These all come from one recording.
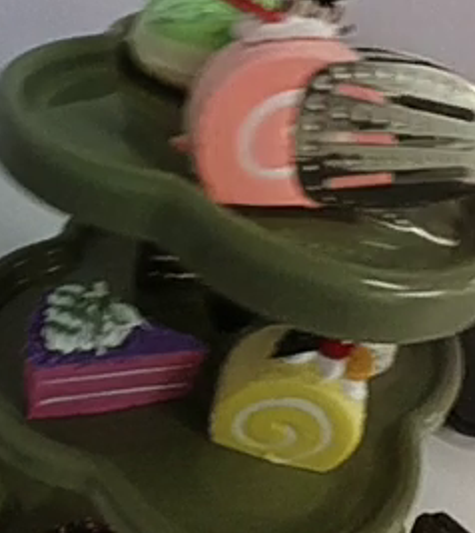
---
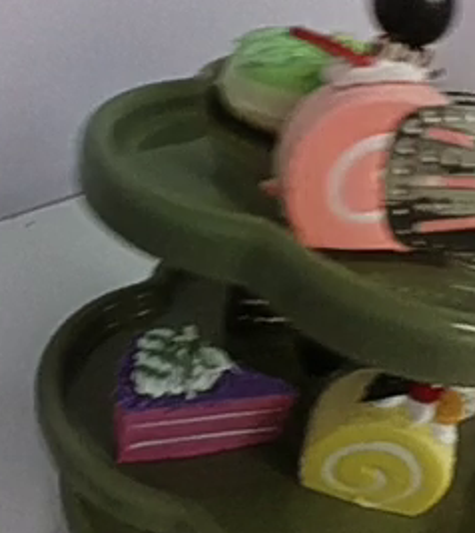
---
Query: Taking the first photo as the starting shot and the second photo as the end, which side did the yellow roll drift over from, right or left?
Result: left
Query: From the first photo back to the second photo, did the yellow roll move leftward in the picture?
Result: no
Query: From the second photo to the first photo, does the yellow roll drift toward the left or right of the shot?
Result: left
